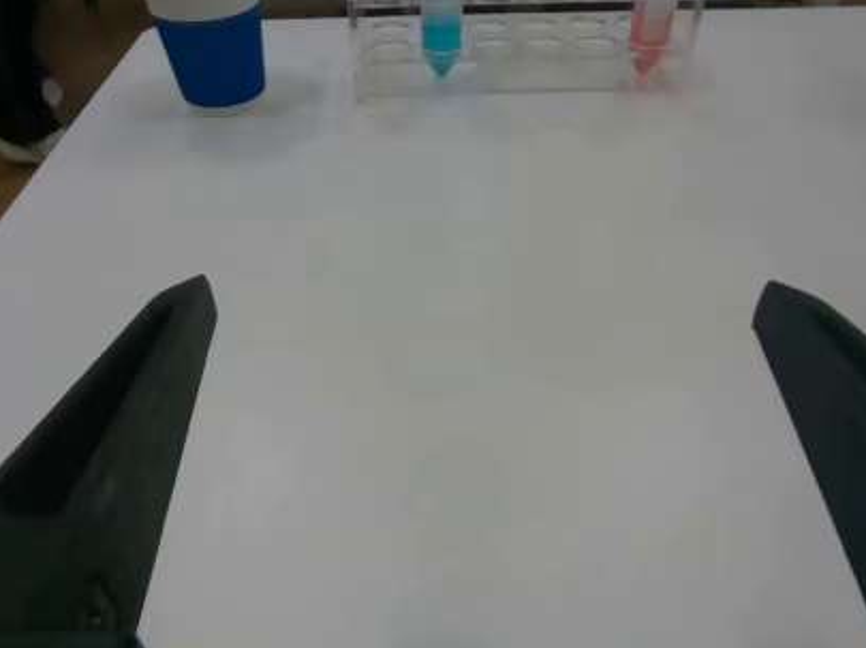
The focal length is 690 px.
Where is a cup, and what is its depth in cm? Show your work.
Position in the image: (182, 7)
Edges: (160, 32), (260, 26)
Span in the image = sqrt((260 - 160)^2 + (32 - 26)^2) = 100 px
True span: about 6.3 cm
Depth = focal length * true span / span in the image = 690 * 6.3 / 100 = 43.5 cm
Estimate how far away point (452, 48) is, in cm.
47.9
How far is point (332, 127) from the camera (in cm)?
46.8
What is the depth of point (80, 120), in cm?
48.1
